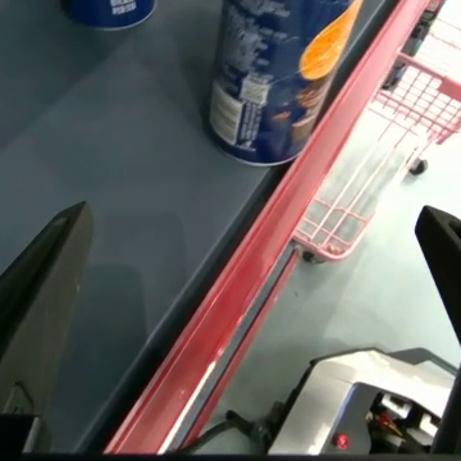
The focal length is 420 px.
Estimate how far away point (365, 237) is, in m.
1.34
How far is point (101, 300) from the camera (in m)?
0.20
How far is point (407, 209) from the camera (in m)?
1.41
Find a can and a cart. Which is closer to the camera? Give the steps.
Can: pixel (284, 36), depth ≈ 18.1 cm
Cart: pixel (419, 110), depth ≈ 73.0 cm
Compare the depths: 18.1 < 73.0
Closer: can
